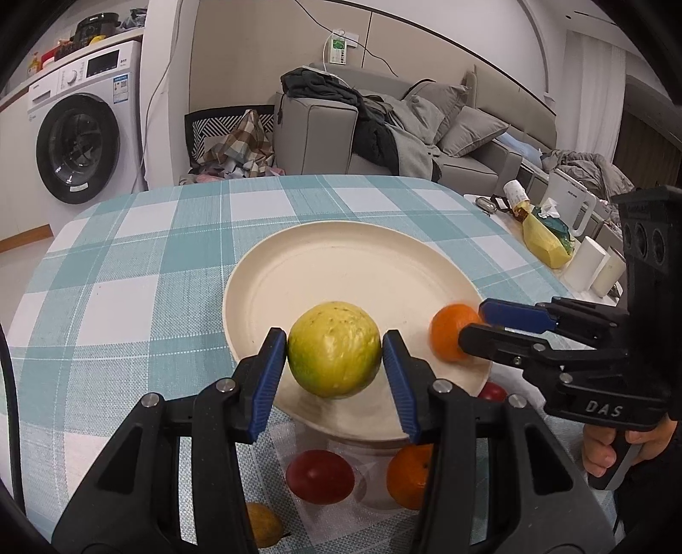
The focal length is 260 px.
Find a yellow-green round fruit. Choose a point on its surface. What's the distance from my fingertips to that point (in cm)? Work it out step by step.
Where the fingertips would meet: at (332, 335), depth: about 13.1 cm
Yellow-green round fruit: at (335, 350), depth: about 10.3 cm
Ahead = object depth - fingertip depth = 10.3 - 13.1 = -2.8 cm
Right of the fingertips: about 0.1 cm
Down from the fingertips: about -0.1 cm
Straight-line distance = sqrt(ahead^2 + right^2 + down^2) = sqrt((-2.8)^2 + 0.1^2 + (-0.1)^2) = 2.8 cm
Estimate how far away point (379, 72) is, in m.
1.292
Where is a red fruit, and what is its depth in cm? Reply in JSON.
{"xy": [320, 475], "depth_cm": 8.5}
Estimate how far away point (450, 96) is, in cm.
105.4
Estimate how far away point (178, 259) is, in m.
0.217
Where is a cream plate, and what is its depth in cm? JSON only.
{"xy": [341, 256], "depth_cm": 24.2}
